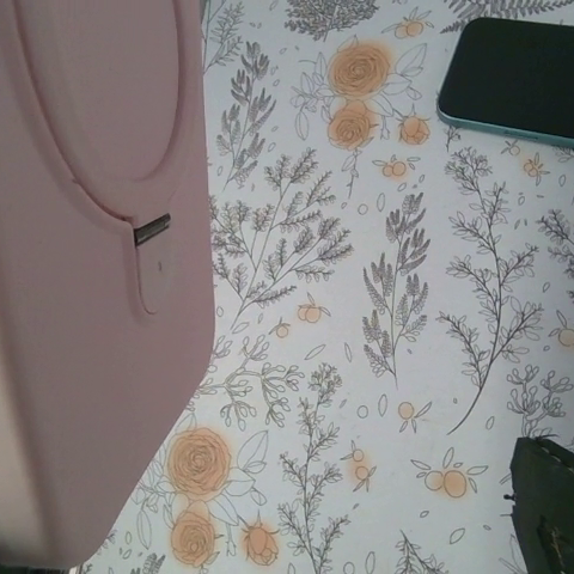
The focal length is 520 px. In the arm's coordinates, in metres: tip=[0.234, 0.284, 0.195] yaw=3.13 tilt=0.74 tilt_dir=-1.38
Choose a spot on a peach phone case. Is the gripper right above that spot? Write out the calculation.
Peach phone case: at (44, 89)
Spot straight below the gripper: (369, 450)
Offset right in the picture ≈ -0.018 m
Offset up in the picture ≈ 0.045 m
Picture right, in the arm's axes = (cos(yaw), sin(yaw)) = (cos(3.13), sin(3.13)) = (-1.000, 0.012)
Picture up, in the arm's axes = (-sin(yaw), cos(yaw)) = (-0.012, -1.000)
Move = offset right × picture right + offset up × picture up = -0.018 × (-1.000, 0.012) + 0.045 × (-0.012, -1.000) = (0.017, -0.045) m
Target = tip + move = (0.234, 0.284) + (0.017, -0.045) = (0.251, 0.239) m
Distance to move = √(0.017² + (-0.045)²) = 0.048 m
Lined up (within 0.02 m)? 0.048 ≥ 0.02, so no
